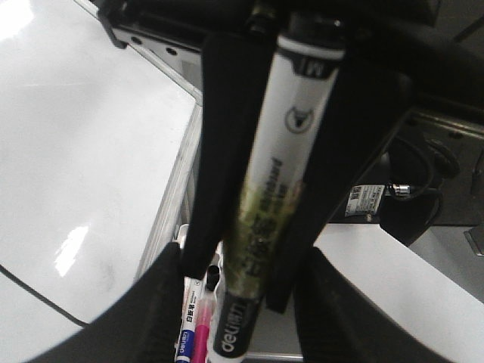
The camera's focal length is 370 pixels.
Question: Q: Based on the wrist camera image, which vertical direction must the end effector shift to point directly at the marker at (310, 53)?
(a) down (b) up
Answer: (b)

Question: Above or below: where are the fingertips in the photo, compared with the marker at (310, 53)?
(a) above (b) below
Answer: (b)

